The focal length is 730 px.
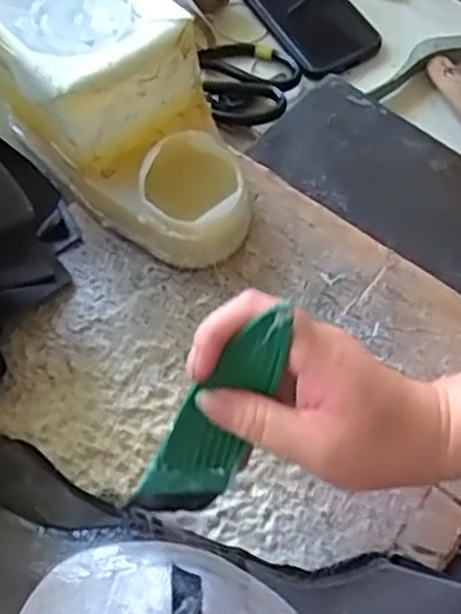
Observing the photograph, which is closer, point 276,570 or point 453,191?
point 276,570

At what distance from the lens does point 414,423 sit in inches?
13.24

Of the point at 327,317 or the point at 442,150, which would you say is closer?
the point at 327,317

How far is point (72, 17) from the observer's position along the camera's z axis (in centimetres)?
45.6

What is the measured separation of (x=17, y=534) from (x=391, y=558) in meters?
0.21

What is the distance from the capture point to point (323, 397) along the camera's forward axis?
1.087 ft

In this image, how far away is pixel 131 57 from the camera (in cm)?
43.0

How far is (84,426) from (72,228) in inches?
5.65

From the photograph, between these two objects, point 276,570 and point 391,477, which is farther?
point 276,570

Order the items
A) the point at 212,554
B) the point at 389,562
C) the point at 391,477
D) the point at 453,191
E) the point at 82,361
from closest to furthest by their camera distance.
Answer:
1. the point at 391,477
2. the point at 212,554
3. the point at 389,562
4. the point at 82,361
5. the point at 453,191

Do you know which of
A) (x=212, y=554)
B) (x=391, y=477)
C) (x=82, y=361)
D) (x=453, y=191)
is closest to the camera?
(x=391, y=477)

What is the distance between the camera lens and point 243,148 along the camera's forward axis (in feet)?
1.89

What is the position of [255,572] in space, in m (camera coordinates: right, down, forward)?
(0.013, 0.139, 0.396)

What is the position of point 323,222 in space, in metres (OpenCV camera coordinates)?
(0.067, -0.061, 0.521)

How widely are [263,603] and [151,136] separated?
0.977 feet

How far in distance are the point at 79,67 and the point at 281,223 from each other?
17.7cm

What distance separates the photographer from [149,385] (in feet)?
1.53

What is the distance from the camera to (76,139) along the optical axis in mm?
457

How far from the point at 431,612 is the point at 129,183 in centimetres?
31.9

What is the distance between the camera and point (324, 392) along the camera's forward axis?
33.1 cm

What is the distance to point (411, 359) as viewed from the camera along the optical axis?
478 mm

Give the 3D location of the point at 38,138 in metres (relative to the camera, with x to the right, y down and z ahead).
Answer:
(-0.138, -0.121, 0.518)

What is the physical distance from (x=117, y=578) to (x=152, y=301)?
0.618 ft
